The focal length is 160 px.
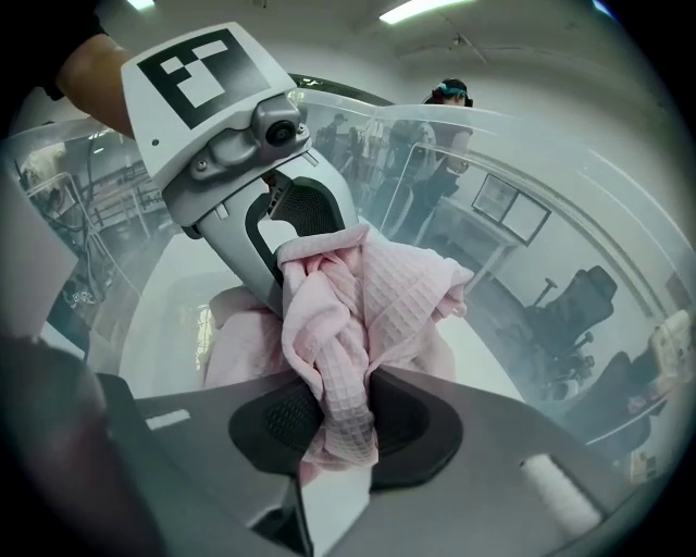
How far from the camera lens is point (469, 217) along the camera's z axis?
1387 mm

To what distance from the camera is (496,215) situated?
1.419 metres

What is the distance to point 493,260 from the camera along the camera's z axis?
1252 millimetres
